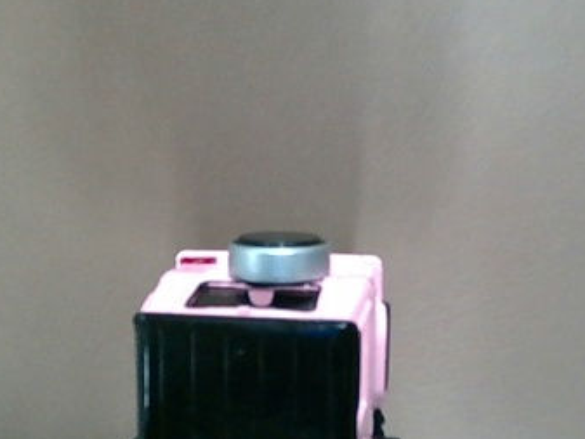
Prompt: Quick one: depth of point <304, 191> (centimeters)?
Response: 22.7 centimeters

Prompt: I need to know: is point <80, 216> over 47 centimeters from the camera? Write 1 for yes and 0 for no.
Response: 0

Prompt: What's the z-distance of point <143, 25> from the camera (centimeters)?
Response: 22.8 centimeters

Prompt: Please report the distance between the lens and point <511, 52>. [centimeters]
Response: 21.5 centimeters

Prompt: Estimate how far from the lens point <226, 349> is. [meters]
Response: 0.126 meters

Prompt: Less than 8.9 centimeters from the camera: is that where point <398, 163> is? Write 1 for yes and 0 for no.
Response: 0

